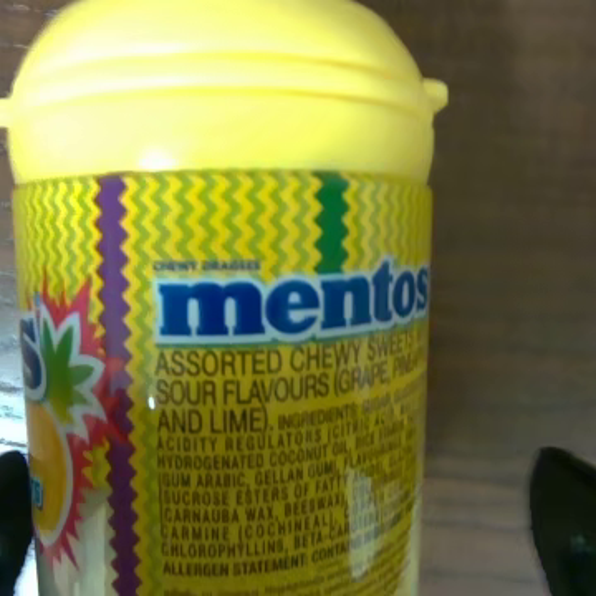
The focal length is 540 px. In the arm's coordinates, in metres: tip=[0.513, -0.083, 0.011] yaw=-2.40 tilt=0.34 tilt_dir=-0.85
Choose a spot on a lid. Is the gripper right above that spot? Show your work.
Lid: at (121, 47)
Where the gripper would land: (272, 451)
Gap right in the picture ≈ -0.015 m
Gap up in the picture ≈ 0.064 m
Picture right, in the arm's axes = (cos(yaw), sin(yaw)) = (cos(-2.40), sin(-2.40)) = (-0.737, -0.675)
Picture up, in the arm's axes = (-sin(yaw), cos(yaw)) = (0.675, -0.737)
Move = gap right × picture right + gap up × picture up = -0.015 × (-0.737, -0.675) + 0.064 × (0.675, -0.737) = (0.054, -0.037) m
Goal = tip + move = (0.513, -0.083) + (0.054, -0.037) = (0.567, -0.120) m
Length of the move = √(0.054² + (-0.037)²) = 0.065 m
Lined up (within 0.02 m)? 0.065 ≥ 0.02, so no
